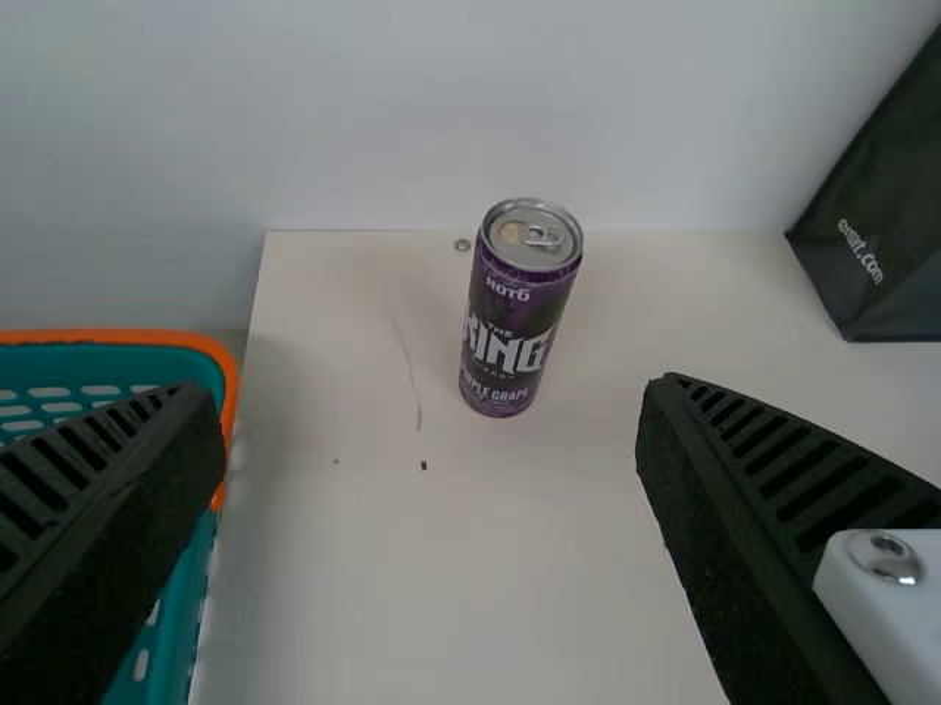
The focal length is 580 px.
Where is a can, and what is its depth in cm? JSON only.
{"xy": [531, 241], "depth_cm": 29.3}
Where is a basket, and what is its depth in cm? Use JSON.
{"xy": [56, 373], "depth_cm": 38.3}
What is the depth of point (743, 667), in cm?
7.3
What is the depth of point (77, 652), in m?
0.071
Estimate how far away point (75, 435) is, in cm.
9.2
